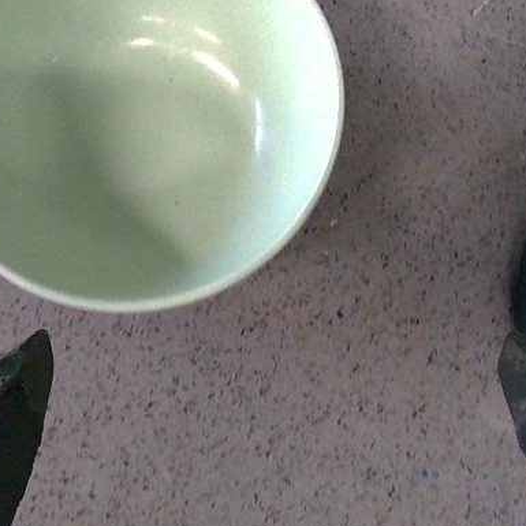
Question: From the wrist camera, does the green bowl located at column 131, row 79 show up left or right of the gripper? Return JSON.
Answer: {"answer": "left"}

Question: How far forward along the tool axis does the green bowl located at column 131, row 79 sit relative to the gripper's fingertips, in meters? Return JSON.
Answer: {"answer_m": 0.151}

